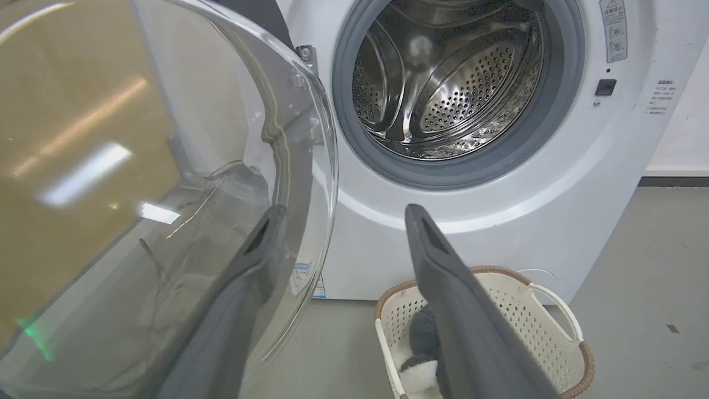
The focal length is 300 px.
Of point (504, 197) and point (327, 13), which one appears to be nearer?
point (327, 13)

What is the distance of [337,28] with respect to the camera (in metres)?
0.384

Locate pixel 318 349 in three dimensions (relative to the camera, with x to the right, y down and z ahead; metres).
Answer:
(-0.076, 0.311, 0.614)

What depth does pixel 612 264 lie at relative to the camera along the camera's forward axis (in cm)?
74.7

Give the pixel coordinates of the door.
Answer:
(117, 168)

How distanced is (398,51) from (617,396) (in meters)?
0.834

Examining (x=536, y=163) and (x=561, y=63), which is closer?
(x=561, y=63)

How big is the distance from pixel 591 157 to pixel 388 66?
49.5cm

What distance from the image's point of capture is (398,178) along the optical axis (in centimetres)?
50.5

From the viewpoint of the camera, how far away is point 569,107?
41.8 centimetres

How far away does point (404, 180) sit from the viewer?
0.507m

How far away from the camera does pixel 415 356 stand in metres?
0.521

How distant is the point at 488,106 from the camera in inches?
29.01

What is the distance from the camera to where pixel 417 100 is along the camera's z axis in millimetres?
795

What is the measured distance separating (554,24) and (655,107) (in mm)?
185

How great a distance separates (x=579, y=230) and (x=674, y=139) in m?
0.786

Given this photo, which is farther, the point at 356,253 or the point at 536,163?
the point at 356,253

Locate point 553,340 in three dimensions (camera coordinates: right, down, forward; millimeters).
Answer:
(327, 234, 484)
